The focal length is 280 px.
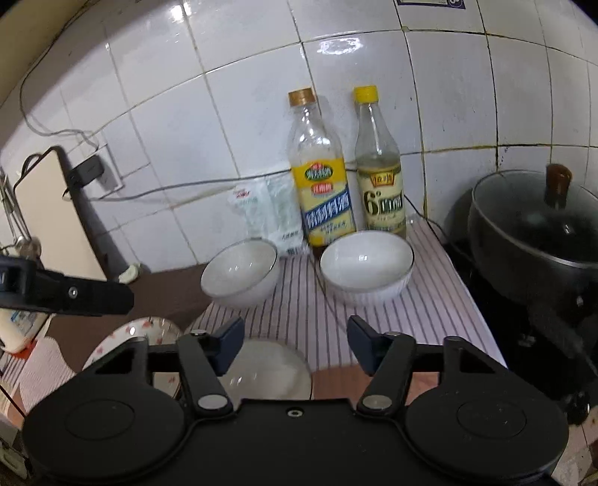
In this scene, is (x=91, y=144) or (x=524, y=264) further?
(x=91, y=144)

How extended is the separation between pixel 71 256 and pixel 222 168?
0.43 metres

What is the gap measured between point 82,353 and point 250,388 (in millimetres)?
380

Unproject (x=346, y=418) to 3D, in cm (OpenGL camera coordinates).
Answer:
(1.1, -3.5, -5.3)

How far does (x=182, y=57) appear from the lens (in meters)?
0.32

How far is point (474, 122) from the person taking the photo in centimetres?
34.6

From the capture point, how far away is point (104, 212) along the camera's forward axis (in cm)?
48.7

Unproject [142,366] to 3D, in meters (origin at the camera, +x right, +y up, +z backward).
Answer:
(-0.044, -0.031, -0.068)

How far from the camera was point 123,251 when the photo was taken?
1.791 ft

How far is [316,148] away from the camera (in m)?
0.35

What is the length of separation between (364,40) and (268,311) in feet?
1.37

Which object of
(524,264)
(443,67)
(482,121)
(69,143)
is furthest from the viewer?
(69,143)

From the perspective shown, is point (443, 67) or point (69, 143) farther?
point (69, 143)

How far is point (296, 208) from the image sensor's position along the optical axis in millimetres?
439

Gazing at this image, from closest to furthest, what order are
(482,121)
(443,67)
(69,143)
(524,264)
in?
(524,264)
(443,67)
(482,121)
(69,143)

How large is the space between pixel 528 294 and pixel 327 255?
0.26 m

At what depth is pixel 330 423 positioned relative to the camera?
0.05m

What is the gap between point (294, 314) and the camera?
0.37 meters

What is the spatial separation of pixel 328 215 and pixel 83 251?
523mm

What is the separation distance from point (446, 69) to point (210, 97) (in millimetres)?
367

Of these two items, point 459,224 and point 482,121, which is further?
point 459,224

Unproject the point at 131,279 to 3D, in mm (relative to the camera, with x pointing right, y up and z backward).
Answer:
(-359, -46, -537)

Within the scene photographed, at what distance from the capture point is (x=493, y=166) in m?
0.38
